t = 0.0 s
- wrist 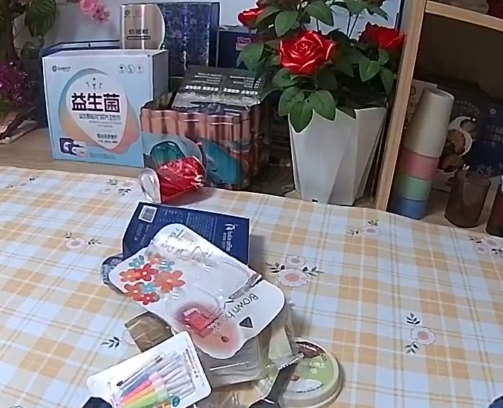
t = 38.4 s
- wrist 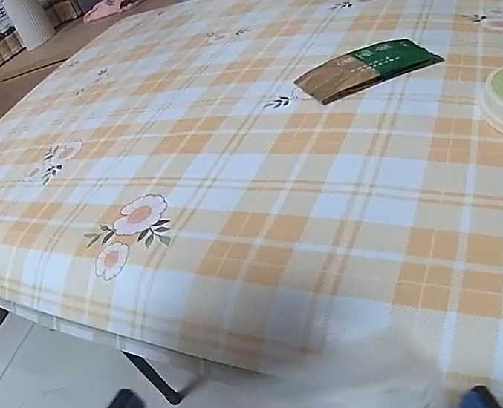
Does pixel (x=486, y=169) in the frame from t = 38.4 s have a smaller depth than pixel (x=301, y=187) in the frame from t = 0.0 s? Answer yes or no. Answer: Yes
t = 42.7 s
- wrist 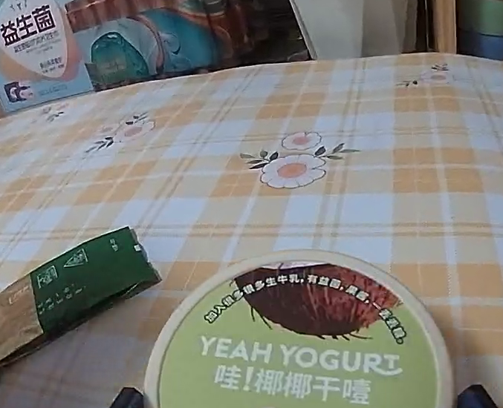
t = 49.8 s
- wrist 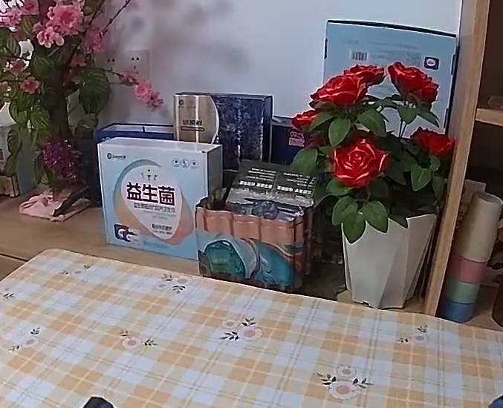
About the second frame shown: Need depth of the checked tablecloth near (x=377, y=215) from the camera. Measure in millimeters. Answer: About 234 mm
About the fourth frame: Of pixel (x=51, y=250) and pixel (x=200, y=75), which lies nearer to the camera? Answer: Pixel (x=51, y=250)
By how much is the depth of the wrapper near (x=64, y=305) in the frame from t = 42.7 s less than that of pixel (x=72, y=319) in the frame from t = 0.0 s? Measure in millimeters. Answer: 278 mm
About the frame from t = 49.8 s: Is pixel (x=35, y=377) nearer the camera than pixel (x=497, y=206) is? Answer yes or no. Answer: Yes
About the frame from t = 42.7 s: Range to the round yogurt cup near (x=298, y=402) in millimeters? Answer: About 100 mm
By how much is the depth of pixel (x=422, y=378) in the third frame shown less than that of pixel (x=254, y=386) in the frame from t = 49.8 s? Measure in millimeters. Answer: 453 mm
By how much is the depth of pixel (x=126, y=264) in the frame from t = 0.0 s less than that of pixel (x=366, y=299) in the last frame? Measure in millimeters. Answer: 299 mm
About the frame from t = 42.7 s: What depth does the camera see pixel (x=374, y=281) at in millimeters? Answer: About 122 mm
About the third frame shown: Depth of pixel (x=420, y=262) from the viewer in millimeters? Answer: About 189 mm
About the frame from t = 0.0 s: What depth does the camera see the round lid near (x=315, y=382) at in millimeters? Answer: About 395 mm
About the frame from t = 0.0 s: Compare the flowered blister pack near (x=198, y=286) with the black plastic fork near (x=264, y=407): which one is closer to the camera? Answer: The black plastic fork
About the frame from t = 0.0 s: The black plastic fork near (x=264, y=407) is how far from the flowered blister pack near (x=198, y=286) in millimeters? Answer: About 139 mm
